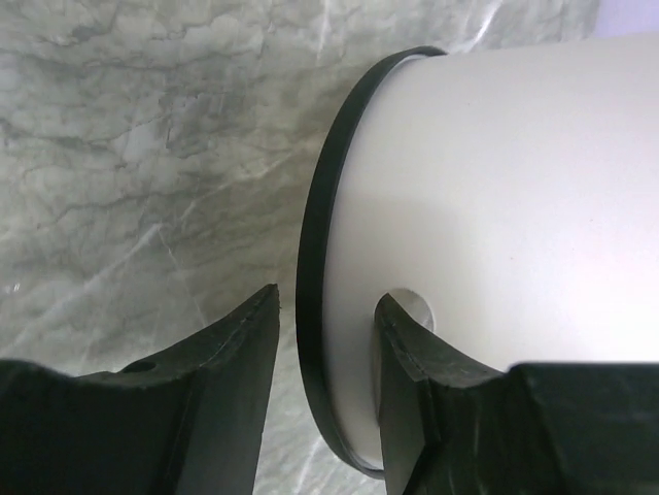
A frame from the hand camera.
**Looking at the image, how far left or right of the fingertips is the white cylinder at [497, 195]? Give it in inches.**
2.0in right

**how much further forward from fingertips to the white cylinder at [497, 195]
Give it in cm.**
0.5cm

